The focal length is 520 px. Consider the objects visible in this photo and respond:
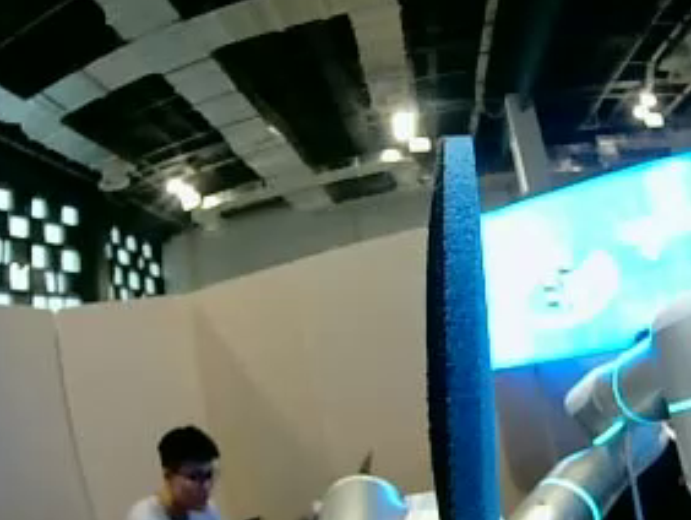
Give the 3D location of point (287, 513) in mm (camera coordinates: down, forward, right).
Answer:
(1253, 2417, -350)

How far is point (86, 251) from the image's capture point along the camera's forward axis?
6288 millimetres

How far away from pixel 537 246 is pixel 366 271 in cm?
88.6

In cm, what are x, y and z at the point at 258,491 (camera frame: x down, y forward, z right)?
(115.9, 249.3, -50.4)

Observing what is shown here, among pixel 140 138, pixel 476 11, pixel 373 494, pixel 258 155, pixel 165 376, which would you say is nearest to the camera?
pixel 373 494

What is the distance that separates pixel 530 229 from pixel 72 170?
20.057 feet

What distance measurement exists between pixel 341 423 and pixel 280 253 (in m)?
5.247

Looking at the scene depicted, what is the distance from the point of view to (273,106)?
5.923 meters

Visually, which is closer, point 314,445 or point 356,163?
point 314,445

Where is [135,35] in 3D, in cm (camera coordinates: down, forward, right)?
(-203.8, 410.3, -198.4)

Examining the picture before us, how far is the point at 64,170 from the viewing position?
598.7 centimetres

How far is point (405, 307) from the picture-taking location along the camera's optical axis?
2411mm

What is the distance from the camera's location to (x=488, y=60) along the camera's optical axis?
18.199ft

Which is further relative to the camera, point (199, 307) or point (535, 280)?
point (199, 307)

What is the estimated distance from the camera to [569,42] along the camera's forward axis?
17.076 ft

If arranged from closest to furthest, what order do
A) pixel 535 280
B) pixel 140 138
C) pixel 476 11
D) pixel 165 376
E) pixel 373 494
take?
pixel 373 494 → pixel 535 280 → pixel 165 376 → pixel 476 11 → pixel 140 138

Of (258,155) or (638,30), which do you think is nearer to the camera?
(638,30)

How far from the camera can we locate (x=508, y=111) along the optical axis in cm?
605.8

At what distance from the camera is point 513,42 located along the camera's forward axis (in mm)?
5273

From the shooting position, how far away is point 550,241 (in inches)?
73.33

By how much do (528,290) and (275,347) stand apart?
4.290ft

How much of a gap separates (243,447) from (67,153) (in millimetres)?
4899

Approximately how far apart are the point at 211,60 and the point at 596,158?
5.202 m
